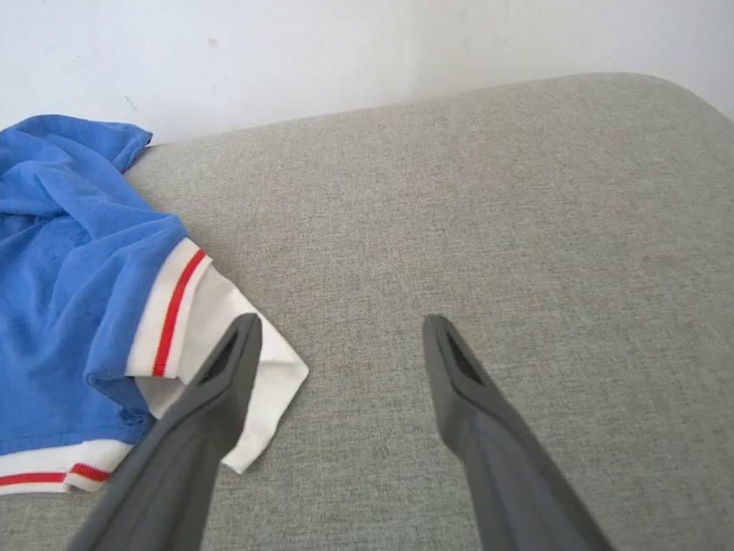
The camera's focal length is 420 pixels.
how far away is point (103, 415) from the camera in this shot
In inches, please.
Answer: The camera is 7.4 inches from point (103, 415).
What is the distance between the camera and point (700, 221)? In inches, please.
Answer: Its depth is about 9.7 inches.
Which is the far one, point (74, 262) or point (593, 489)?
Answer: I think point (74, 262).
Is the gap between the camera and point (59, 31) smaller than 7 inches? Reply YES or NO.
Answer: NO
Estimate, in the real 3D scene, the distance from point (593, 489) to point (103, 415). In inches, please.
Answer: 8.2 inches or so.
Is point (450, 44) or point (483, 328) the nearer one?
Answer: Point (483, 328) is closest.
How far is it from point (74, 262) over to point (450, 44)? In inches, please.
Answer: About 16.7 inches.
